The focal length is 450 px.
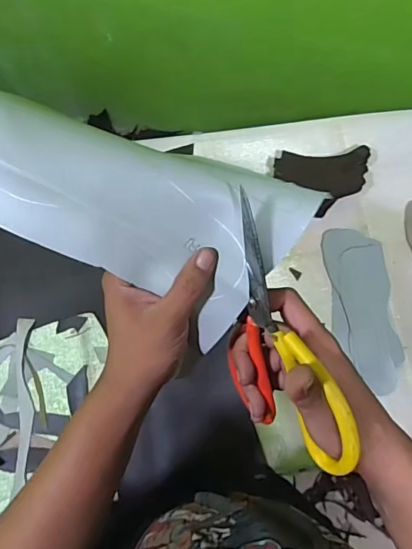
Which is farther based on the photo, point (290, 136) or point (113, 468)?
point (290, 136)

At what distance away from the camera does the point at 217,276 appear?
0.34 metres

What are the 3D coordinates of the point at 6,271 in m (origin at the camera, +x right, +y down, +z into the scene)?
(-0.327, -0.007, 0.730)

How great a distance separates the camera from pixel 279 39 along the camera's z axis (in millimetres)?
1117

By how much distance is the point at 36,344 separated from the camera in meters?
0.74

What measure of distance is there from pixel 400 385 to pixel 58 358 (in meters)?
0.56

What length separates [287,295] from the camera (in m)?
0.36

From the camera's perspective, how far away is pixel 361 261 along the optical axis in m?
0.78

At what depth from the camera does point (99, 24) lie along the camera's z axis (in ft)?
3.82

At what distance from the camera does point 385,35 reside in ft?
3.46

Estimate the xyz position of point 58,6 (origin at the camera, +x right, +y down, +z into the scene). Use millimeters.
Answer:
(-393, -713, 1127)

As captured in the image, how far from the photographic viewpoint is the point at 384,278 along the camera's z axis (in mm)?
779

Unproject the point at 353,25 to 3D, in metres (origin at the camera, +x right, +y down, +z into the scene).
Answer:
(0.355, -0.602, 1.048)

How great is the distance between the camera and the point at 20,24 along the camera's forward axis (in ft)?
3.89

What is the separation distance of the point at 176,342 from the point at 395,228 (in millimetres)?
609

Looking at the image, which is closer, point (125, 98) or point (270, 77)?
point (270, 77)

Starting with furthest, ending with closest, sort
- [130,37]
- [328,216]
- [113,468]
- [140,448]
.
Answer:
1. [130,37]
2. [328,216]
3. [140,448]
4. [113,468]

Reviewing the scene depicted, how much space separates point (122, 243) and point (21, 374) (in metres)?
0.49

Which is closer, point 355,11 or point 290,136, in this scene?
point 290,136

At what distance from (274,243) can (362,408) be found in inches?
5.13

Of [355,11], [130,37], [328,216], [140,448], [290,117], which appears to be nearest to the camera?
[140,448]

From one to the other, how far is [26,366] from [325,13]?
3.276 feet

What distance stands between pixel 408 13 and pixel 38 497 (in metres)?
1.13
